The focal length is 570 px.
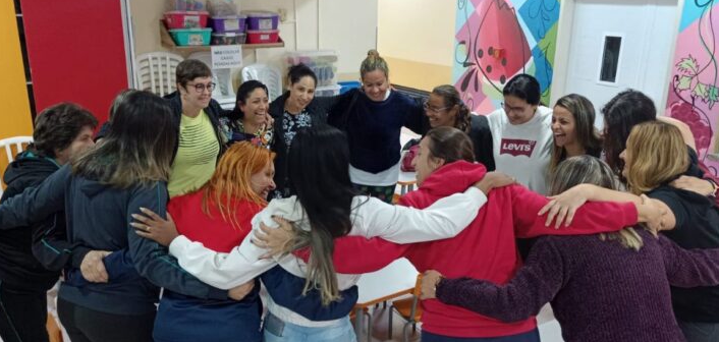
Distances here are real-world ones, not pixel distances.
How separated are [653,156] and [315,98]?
2.23 meters

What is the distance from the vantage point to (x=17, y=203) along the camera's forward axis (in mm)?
1992

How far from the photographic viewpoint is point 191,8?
486 cm

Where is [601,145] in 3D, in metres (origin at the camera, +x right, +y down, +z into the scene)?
(1.14, -0.12, 2.72)

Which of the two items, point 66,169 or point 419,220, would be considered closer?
point 419,220

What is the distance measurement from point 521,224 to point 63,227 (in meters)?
1.58

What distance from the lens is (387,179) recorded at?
370 centimetres

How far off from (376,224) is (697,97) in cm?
429

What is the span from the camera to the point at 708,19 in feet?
15.2

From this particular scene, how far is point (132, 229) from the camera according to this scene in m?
1.72

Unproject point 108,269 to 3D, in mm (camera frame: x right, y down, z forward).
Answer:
(-783, 306, 1773)

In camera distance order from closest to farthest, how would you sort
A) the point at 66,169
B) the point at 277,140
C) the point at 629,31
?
the point at 66,169 < the point at 277,140 < the point at 629,31

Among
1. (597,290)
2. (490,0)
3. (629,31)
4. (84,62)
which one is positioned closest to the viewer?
(597,290)

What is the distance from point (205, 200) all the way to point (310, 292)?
423 millimetres

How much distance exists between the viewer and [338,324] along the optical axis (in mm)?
1768

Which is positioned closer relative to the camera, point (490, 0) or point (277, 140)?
point (277, 140)

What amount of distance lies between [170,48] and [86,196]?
3.41m

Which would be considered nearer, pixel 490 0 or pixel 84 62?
pixel 84 62

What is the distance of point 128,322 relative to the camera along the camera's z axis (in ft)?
5.98

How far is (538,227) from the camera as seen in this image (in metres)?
1.68

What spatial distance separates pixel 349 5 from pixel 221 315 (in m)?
4.58

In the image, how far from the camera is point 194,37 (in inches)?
188

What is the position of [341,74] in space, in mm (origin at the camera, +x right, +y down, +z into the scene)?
(-185, -994, 5921)
